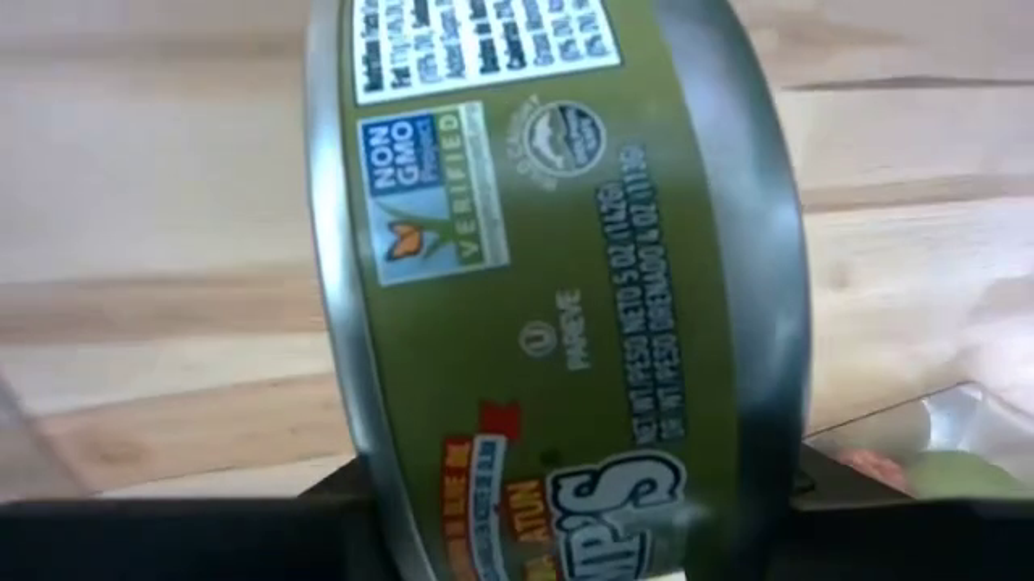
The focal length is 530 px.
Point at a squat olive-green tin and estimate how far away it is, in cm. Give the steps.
Pixel: (550, 276)
Endpoints: (323, 290), (808, 290)
Apparent size = 808 - 323 = 485 px
Physical size ~ 5.5 cm
Depth = focal length * physical size / apparent size = 530 * 5.5 / 485 = 6.0 cm
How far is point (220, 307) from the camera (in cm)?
14.7
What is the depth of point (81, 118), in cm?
11.1
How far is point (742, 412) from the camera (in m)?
0.058
